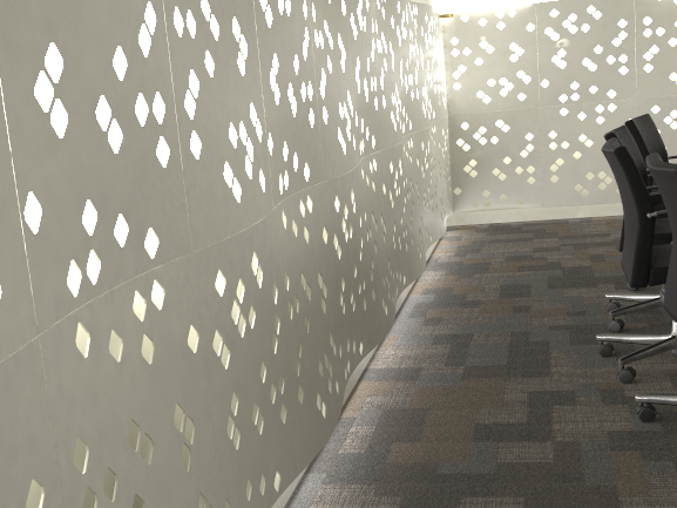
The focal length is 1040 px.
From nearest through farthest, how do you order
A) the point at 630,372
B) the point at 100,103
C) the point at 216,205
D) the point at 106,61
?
the point at 106,61
the point at 100,103
the point at 216,205
the point at 630,372

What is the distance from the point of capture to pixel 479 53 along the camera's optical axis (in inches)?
273

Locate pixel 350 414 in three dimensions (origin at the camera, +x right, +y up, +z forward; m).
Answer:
(0.04, -0.51, 3.28)

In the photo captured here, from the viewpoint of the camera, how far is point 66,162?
4.51 feet

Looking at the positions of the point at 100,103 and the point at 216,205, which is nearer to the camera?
the point at 100,103

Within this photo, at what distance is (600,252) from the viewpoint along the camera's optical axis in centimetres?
576

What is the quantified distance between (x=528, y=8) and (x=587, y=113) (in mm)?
765

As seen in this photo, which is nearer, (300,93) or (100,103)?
(100,103)

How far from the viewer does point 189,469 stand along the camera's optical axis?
1.74 meters

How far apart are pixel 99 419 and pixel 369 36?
269 cm

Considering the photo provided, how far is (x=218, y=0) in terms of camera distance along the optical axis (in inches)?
82.9

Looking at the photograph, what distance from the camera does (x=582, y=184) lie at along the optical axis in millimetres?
6928

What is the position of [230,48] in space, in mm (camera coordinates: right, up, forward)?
(-221, 417, 2144)

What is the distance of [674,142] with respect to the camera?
679 centimetres

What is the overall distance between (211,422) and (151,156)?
510 millimetres

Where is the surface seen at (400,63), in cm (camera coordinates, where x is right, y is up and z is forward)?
(28, 85, 477)

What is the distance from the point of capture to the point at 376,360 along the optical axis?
3.91m

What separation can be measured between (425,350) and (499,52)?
11.2 feet

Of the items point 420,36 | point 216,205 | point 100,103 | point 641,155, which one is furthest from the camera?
point 420,36

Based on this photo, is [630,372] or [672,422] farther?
[630,372]

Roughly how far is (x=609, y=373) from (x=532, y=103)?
3682mm

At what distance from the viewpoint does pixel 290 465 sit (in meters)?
2.45

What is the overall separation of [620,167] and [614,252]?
2.49 metres
